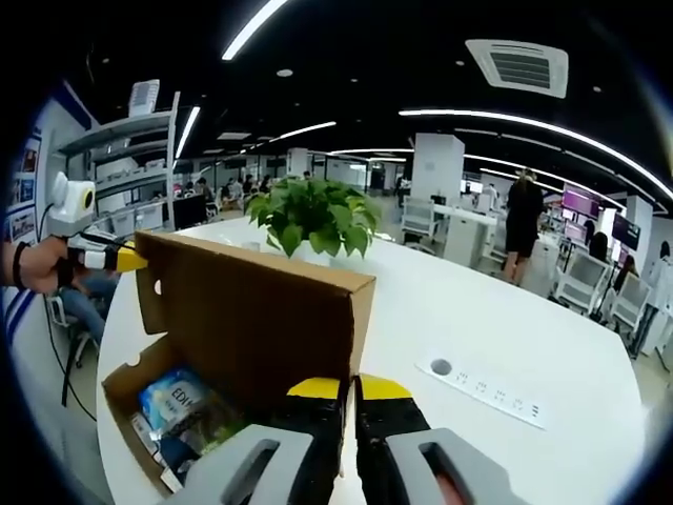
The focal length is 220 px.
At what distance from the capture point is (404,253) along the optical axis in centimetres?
94.7

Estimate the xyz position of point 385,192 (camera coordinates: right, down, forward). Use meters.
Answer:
(1.029, -2.096, 5.605)

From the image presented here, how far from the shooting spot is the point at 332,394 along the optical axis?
3.30 inches

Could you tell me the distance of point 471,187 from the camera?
205.54 inches

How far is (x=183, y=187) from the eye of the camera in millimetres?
4586

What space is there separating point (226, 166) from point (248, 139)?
1.008 m

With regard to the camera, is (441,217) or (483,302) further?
(441,217)

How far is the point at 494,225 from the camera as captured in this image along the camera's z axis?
2.480 m

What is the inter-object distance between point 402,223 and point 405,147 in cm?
330.4

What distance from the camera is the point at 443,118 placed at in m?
3.601

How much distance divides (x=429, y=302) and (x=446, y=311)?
0.187 ft

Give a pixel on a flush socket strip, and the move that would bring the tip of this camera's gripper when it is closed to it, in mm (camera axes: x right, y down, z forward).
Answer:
[490,391], offset (238, 155, 157)

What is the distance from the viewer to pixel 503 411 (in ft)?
0.790

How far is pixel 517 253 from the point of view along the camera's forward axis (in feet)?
6.667

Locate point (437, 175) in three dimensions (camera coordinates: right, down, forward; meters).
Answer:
(2.244, -2.353, 4.793)

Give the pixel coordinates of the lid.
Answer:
(252,316)

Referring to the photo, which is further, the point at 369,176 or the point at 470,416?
the point at 369,176

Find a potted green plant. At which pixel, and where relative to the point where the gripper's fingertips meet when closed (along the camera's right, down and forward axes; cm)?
(315, 216), offset (-8.7, -18.9, 40.5)

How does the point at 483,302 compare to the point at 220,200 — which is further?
the point at 220,200

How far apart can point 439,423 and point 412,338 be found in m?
0.203
